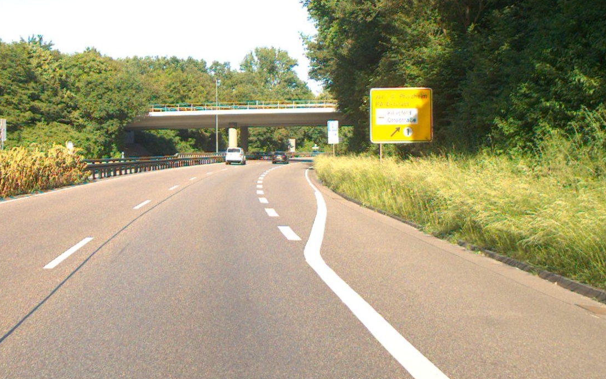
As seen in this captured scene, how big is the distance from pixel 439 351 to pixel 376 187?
2073 centimetres

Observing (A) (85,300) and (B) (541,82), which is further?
(B) (541,82)

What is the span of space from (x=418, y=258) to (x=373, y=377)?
6810mm

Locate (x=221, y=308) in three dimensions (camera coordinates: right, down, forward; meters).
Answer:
(-0.76, 1.05, 8.34)

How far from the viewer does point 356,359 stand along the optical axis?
6475mm

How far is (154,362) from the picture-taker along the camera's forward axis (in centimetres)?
616

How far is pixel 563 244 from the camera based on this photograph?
12.3m

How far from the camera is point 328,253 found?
1284 cm

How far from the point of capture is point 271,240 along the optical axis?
1441 cm

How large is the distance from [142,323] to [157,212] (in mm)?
11996

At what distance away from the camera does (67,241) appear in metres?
13.0

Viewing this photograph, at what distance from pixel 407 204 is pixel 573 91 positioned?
5189 millimetres

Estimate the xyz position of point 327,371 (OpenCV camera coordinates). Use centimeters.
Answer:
(16, 116, 607)

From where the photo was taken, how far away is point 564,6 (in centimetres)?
2685

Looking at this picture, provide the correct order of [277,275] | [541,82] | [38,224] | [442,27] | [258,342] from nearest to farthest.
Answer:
[258,342] < [277,275] < [38,224] < [541,82] < [442,27]

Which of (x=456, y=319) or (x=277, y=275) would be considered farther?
(x=277, y=275)

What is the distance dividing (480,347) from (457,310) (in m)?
1.62

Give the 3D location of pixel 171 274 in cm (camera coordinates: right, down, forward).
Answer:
(-153, 95, 1036)

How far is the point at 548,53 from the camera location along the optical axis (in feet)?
82.1

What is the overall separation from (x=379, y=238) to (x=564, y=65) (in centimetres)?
1072

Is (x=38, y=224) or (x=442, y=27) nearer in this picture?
(x=38, y=224)

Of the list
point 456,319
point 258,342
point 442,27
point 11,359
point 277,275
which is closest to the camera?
point 11,359

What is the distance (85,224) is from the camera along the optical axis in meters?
15.7
